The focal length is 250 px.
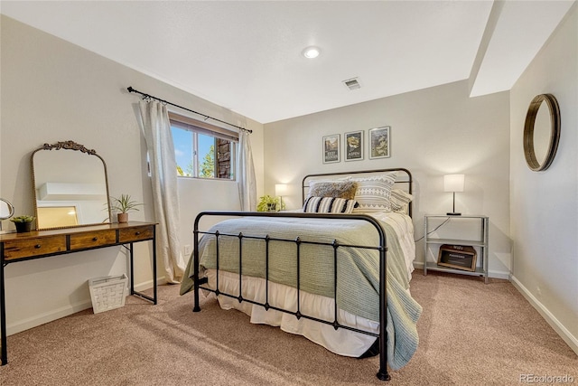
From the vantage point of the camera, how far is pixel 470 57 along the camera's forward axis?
2453 mm

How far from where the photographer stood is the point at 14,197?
6.06 feet

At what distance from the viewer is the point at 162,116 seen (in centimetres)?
275

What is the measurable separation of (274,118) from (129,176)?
2.47m

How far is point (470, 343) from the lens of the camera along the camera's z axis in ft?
5.15

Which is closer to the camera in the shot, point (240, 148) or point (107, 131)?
point (107, 131)

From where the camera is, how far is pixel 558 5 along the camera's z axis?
154 cm

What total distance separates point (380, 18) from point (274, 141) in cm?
274

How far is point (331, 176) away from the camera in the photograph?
3.83 m

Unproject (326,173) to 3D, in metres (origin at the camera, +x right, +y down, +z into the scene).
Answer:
(0.59, -0.31, 3.88)

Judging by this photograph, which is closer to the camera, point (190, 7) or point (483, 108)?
point (190, 7)

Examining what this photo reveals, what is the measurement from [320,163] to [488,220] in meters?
2.23

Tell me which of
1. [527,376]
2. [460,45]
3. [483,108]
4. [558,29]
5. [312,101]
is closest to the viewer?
[527,376]

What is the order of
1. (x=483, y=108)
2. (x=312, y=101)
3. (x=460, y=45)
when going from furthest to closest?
1. (x=312, y=101)
2. (x=483, y=108)
3. (x=460, y=45)

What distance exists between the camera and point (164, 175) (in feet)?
8.94

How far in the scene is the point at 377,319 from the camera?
4.30ft

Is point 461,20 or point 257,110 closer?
point 461,20

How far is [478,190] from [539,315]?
4.61ft

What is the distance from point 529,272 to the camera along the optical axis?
223 cm

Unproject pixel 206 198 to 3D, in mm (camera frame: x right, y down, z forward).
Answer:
(-1130, 74, 3395)

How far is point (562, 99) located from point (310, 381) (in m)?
2.43

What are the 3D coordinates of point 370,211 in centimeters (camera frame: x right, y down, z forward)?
(93, 21, 283)

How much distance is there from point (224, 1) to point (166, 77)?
1388mm
